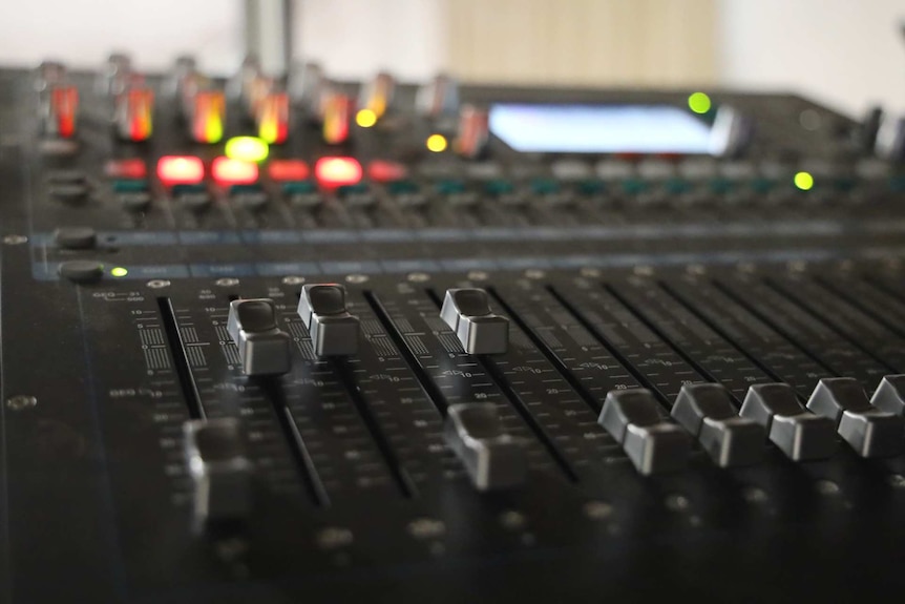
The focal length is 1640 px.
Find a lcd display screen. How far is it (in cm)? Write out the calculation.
Location: (600, 128)
Edges: (490, 124), (709, 132)
Apparent size = sqrt((709 - 490)^2 + (132 - 124)^2) = 219 px
Real size: about 8.5 cm
Distance from the camera = focal length * real size / apparent size = 1640 * 8.5 / 219 = 63.7 cm
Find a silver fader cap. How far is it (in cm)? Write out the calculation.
Location: (218, 470)
Edges: (209, 420), (228, 520)
Apparent size = sqrt((228 - 209)^2 + (520 - 420)^2) = 102 px
Real size: about 2.1 cm
Distance from the camera = focal length * real size / apparent size = 1640 * 2.1 / 102 = 33.8 cm
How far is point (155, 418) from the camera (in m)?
0.374
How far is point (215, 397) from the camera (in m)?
0.384
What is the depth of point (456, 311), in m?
0.428
